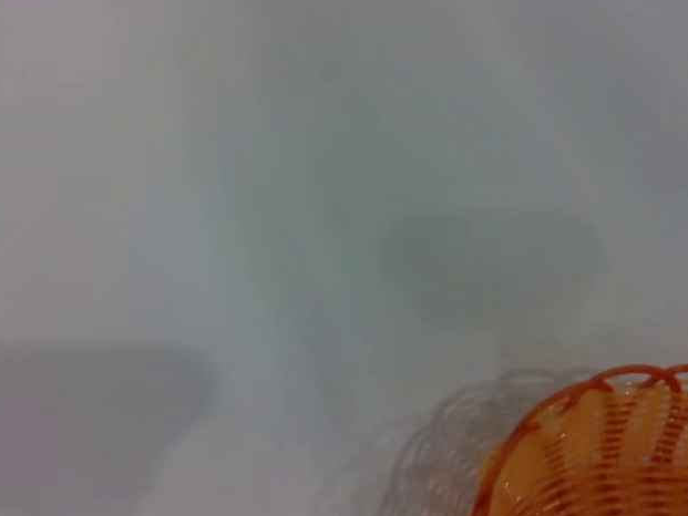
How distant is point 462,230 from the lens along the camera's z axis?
11.87 inches

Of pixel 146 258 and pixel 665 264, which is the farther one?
pixel 665 264

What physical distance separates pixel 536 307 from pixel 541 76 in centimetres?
13.9

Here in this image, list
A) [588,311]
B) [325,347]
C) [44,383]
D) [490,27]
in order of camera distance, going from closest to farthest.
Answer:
[44,383]
[325,347]
[588,311]
[490,27]

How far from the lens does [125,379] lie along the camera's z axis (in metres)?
0.228

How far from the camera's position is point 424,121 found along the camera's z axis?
0.325 metres

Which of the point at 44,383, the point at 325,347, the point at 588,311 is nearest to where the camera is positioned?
the point at 44,383

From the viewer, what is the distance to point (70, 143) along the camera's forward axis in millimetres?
260

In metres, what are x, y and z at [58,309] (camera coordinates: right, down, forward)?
(-0.098, 0.018, 0.231)

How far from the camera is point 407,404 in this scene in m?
0.256

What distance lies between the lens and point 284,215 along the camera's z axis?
0.907 feet

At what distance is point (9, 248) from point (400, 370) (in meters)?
0.148

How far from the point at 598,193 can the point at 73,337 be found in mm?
252

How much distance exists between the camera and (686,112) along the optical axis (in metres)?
0.392

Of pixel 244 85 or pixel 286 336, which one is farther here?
pixel 244 85

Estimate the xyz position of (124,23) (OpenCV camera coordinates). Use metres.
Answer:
(-0.095, -0.102, 0.293)

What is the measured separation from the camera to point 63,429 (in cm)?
21.5

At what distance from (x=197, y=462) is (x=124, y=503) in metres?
0.025

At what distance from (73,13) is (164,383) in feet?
0.544

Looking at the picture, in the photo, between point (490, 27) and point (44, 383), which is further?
point (490, 27)

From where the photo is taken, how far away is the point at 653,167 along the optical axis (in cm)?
36.1

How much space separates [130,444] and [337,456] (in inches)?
2.78

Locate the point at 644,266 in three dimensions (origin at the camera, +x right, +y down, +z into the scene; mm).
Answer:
(143, 4, 327)
